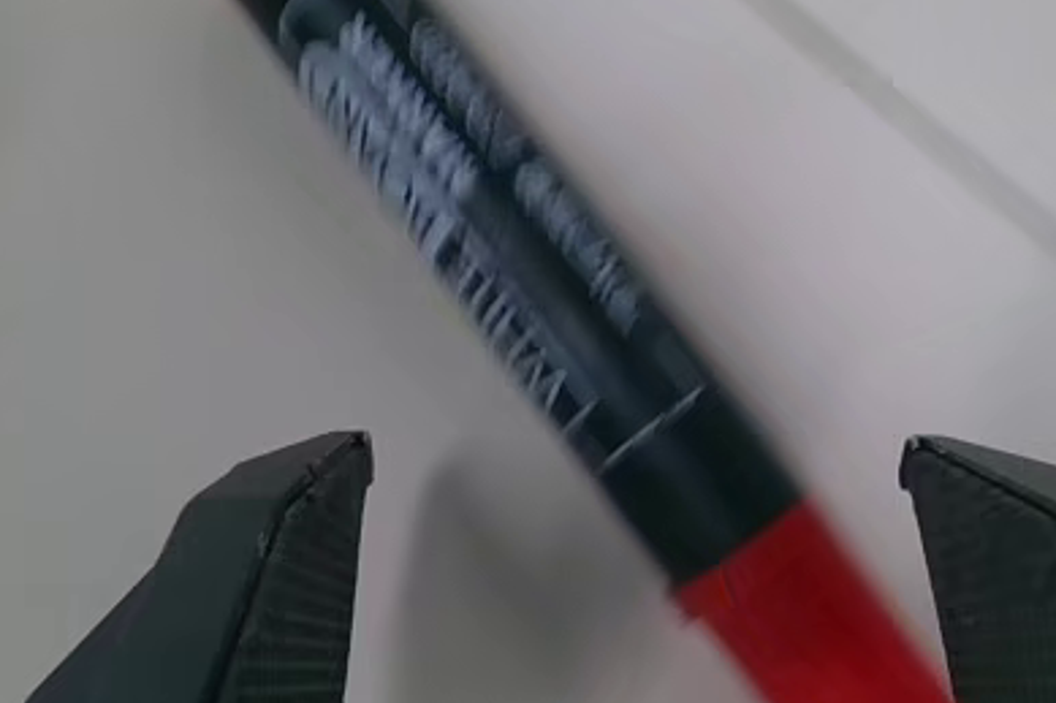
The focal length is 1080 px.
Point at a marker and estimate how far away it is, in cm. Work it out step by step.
Position in the image: (574, 324)
Opposite edges: (522, 384), (649, 291)
Span in pixels = √((649 − 522)² + (384 − 291)²) = 157 px
Real span ≈ 1.7 cm
Distance = focal length × real span ÷ span in pixels = 1080 × 1.7 ÷ 157 = 11.7 cm
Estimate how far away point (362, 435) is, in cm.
10.3
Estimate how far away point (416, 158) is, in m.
0.116
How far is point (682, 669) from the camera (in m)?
0.119
